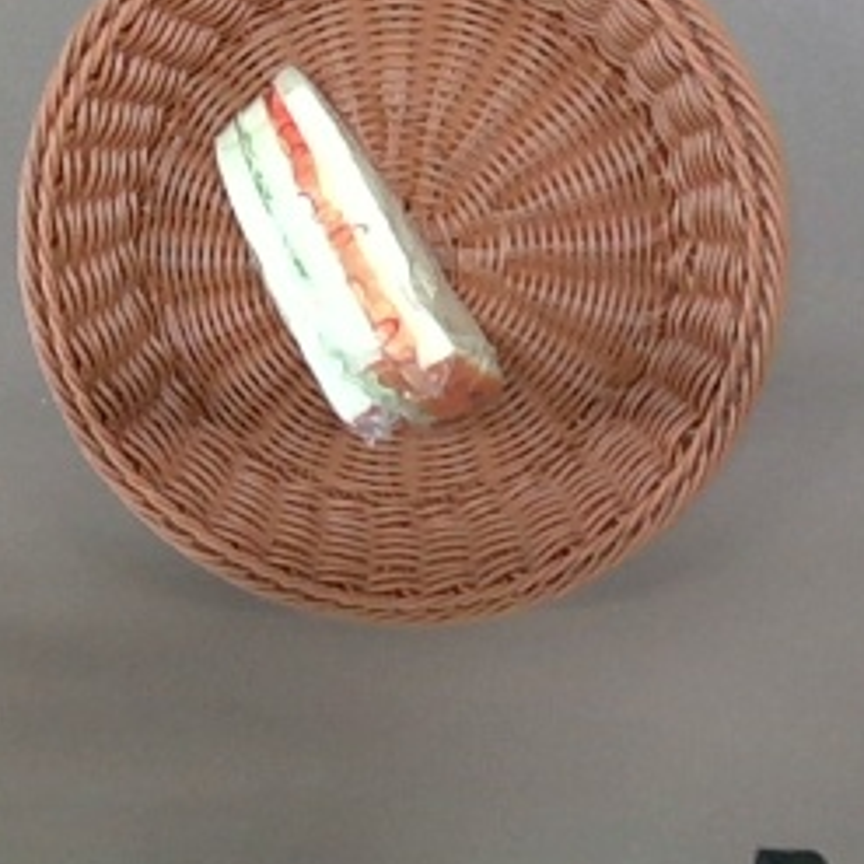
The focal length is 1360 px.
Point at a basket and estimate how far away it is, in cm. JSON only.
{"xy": [666, 33], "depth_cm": 50.8}
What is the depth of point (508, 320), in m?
0.57
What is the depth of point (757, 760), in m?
0.63
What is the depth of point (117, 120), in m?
0.53
